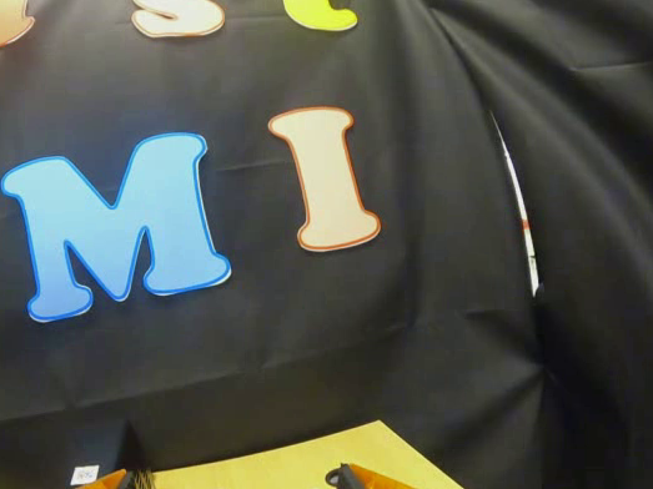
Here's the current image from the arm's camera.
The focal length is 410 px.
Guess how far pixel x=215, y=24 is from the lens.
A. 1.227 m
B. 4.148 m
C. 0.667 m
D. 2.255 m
C.
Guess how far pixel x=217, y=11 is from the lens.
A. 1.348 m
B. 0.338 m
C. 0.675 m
C.
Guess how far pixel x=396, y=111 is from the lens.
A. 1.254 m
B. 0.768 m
B.
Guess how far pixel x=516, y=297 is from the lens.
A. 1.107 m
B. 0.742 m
B.
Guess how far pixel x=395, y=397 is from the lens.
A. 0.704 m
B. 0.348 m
A.
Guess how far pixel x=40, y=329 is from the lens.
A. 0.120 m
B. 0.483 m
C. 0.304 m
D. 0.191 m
B.
